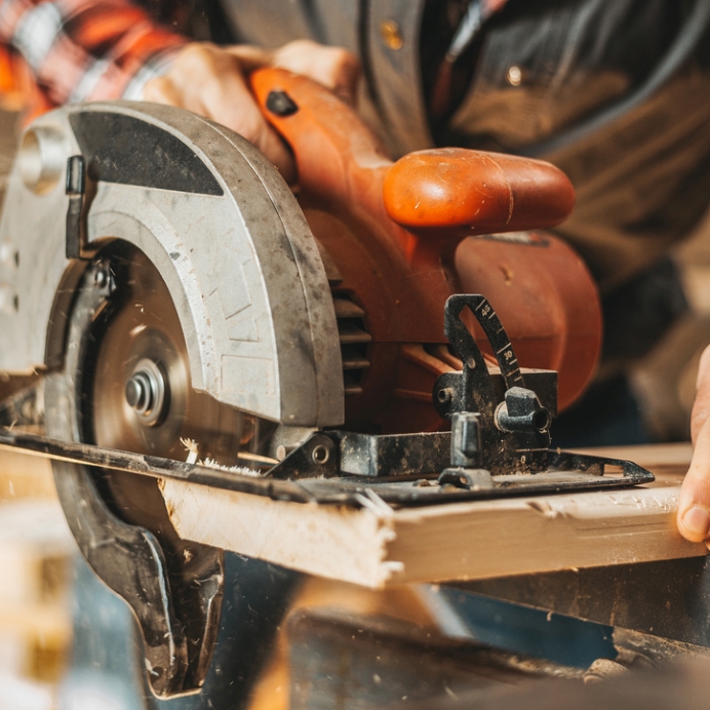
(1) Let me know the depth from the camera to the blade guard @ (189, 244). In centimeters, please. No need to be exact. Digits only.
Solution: 67
